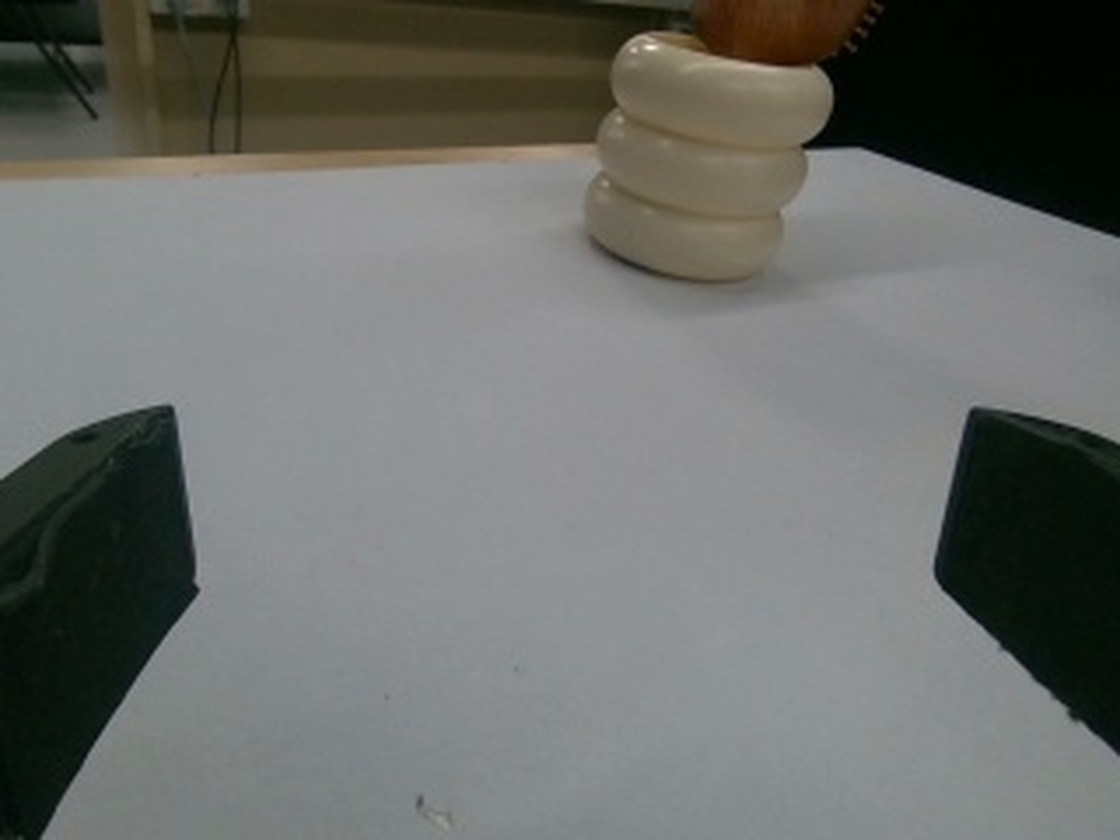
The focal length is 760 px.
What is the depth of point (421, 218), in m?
0.403
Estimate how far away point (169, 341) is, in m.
0.269
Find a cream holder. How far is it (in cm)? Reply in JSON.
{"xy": [712, 124], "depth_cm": 33.5}
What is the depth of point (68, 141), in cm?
265.2
